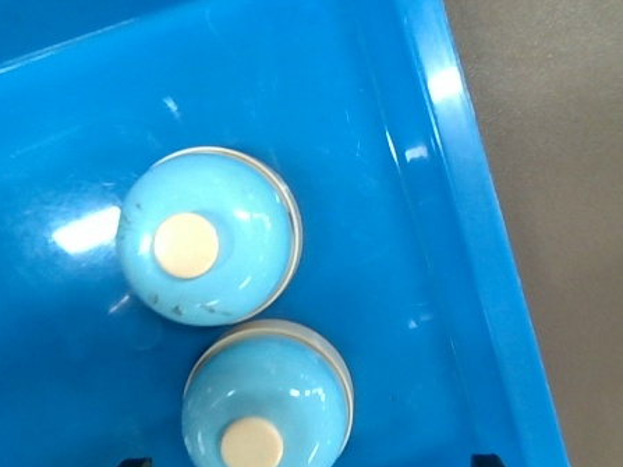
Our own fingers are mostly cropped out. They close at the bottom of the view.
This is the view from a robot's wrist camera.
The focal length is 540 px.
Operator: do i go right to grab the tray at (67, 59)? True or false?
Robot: False.
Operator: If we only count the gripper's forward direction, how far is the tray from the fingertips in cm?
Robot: 4.9 centimetres.
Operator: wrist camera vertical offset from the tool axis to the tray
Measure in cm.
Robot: Up: 13.2 centimetres.
